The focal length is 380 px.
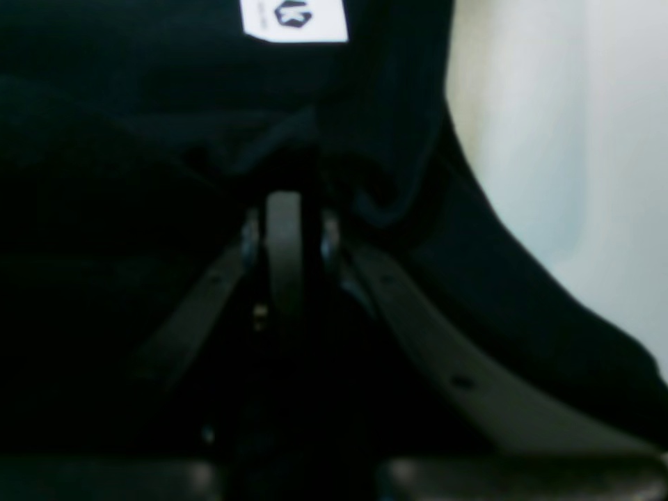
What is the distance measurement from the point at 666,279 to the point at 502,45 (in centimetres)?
10.8

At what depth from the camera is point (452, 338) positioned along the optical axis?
0.07 metres

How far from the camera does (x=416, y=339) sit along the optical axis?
0.07 metres

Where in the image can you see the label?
[294,18]

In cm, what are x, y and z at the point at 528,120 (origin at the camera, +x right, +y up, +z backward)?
(7.2, 4.9, -14.7)

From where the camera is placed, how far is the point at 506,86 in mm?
147

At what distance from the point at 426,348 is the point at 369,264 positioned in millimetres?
28

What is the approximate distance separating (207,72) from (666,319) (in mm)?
198

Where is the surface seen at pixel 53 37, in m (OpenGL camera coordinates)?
(-0.110, 0.083, -0.140)

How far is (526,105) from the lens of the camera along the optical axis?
14.8cm

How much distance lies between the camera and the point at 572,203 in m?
0.15

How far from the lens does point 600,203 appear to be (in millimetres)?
150

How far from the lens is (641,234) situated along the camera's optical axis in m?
0.15

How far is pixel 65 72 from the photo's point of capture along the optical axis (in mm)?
141

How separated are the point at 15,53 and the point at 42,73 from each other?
1.2 centimetres
